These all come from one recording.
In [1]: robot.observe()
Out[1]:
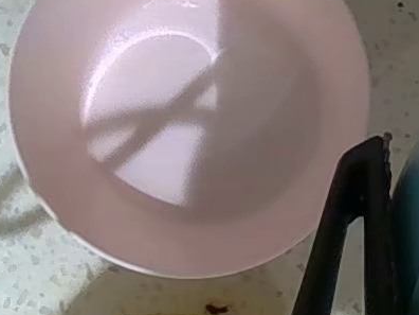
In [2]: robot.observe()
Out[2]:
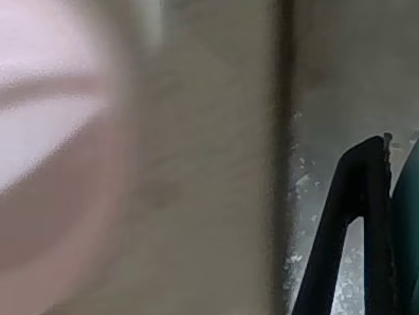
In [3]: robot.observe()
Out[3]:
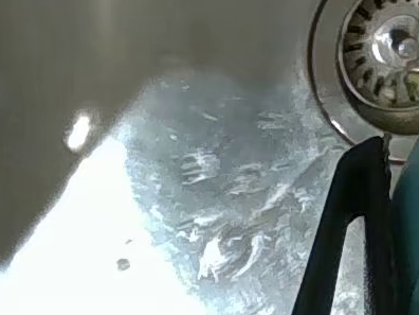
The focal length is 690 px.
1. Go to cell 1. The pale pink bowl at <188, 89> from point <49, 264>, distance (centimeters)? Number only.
8.3
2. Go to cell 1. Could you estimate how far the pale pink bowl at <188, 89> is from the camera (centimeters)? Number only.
26.3
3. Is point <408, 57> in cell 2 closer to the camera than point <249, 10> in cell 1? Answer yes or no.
No
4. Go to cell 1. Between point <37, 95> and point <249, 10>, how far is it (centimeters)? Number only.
8.0
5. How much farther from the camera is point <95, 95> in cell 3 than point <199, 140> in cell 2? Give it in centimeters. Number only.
11.0
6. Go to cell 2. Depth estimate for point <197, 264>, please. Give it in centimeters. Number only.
24.5
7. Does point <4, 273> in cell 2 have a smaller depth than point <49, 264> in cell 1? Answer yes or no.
Yes
